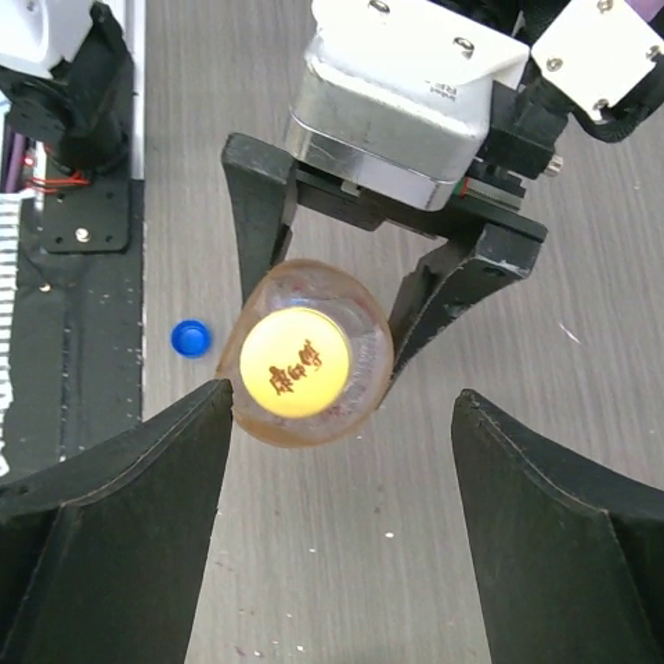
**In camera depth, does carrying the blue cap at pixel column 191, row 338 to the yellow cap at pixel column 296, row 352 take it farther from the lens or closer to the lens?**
closer

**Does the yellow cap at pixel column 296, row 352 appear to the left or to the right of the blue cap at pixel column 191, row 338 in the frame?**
right

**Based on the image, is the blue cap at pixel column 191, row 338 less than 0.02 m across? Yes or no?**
no

